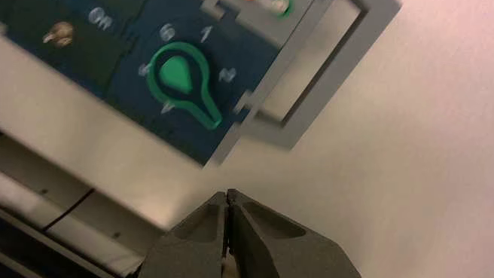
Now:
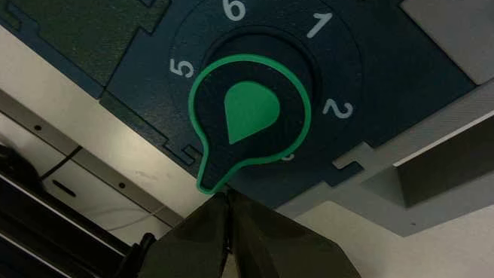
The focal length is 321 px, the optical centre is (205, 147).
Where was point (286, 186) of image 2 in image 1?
[215, 132]
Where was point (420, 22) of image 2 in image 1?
[246, 24]
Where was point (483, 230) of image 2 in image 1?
[381, 183]
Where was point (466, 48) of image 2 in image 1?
[269, 31]
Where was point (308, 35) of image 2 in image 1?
[203, 39]
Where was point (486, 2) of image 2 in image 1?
[267, 11]
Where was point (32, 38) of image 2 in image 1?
[64, 70]
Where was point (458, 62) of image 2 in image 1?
[269, 38]
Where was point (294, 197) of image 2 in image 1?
[221, 139]
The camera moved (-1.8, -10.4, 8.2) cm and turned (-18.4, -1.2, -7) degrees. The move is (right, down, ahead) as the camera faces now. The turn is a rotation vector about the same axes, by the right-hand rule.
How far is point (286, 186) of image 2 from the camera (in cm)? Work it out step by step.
In image 1: (215, 132)
Lens distortion: small
With the camera's turn undone = (215, 132) rotated by (18.4, 1.2, 7) degrees = (231, 25)
Disparity in y = 25 − 186 = -161 px
Pixels from centre = 25 − 147 = -122 px
Depth = (focal length × move down − pixels from centre × move ahead) / disparity = (321 × (-10.4) − (-122) × 8.2) / (-161) = (-3338.4 − (-1000.4)) / (-161) = -2338 / (-161) = 14.5 cm
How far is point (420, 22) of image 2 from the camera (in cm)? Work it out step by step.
In image 1: (246, 24)
Lens distortion: small
With the camera's turn undone = (246, 24) rotated by (18.4, 1.2, 7) degrees = (287, -109)
Disparity in x = 287 − 420 = -133 px
Pixels from centre = 287 − 205 = 82 px
Depth = (focal length × move right − pixels from centre × move ahead) / disparity = (321 × (-1.8) − 82 × 8.2) / (-133) = (-577.8 − 672.4) / (-133) = -1250.2 / (-133) = 9.4 cm
